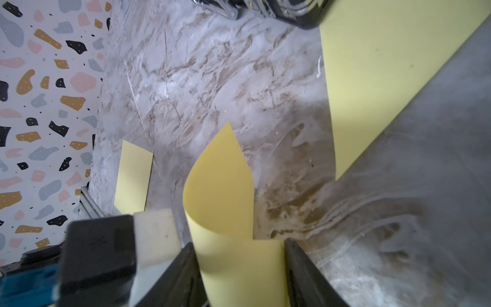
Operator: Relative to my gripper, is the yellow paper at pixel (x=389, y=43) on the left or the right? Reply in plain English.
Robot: The side of the gripper that the yellow paper at pixel (x=389, y=43) is on is the right.
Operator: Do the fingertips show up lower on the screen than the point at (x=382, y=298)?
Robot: No.
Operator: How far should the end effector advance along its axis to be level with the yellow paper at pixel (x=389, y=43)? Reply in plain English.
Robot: The yellow paper at pixel (x=389, y=43) lies ahead of the gripper tips, along the gripper axis, by 8.2 cm.
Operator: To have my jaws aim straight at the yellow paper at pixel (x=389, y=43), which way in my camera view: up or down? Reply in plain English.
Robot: In this camera frame, the fingers aim at the yellow paper at pixel (x=389, y=43) once they move up.
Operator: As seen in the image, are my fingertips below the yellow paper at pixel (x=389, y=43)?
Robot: Yes.
